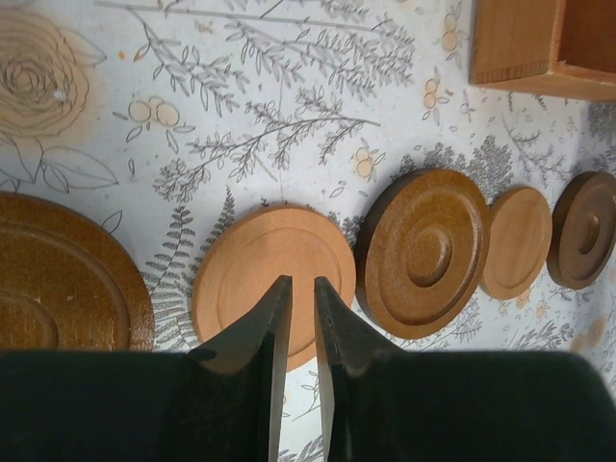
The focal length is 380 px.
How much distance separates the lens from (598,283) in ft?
1.29

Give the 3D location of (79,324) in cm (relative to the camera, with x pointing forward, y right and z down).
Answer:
(14.3, -8.9, 3.4)

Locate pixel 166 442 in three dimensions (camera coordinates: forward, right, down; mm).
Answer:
(32, -12, 18)

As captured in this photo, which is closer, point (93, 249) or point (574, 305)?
point (93, 249)

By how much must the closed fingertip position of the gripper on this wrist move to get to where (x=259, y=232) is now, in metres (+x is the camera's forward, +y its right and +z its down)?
(0.026, -0.020, -0.020)

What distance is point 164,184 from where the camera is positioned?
0.513 ft

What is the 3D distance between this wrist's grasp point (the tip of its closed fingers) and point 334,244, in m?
0.05

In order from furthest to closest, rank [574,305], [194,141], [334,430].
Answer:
1. [574,305]
2. [194,141]
3. [334,430]

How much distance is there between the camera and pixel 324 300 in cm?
11.2

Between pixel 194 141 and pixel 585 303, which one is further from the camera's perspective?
pixel 585 303

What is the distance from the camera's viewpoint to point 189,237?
0.17m

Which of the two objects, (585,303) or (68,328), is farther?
(585,303)

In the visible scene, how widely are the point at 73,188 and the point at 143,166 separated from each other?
0.03 m

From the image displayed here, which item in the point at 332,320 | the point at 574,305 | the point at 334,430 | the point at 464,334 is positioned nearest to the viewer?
the point at 334,430

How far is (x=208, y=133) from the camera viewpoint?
6.35 inches

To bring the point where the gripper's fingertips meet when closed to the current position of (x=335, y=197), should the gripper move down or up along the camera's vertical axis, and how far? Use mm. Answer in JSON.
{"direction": "up", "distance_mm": 39}

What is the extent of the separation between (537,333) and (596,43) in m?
0.24

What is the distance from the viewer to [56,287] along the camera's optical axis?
0.14 metres

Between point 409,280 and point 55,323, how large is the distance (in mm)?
183

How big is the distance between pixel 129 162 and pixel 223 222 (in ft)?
0.15

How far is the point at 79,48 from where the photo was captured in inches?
5.22

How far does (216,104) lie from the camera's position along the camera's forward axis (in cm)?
16.0

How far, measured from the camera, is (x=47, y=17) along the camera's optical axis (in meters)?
0.13

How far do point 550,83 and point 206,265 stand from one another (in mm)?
224

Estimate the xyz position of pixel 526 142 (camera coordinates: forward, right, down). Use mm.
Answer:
(277, 161, -70)

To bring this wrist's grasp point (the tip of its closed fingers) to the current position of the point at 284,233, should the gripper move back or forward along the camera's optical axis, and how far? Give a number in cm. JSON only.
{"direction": "forward", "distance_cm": 3.4}

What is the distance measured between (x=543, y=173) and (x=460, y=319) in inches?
5.33
